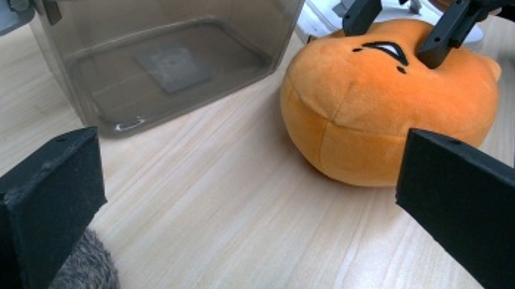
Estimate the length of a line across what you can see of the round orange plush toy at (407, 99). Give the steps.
Real size ≈ 13.4 cm
Opposite edges: (286, 125), (497, 80)
Size in pixels = sqrt((497 - 286)^2 + (125 - 80)^2) = 216 px
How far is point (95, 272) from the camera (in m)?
0.16
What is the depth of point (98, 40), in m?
0.18
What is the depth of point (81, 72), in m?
0.19
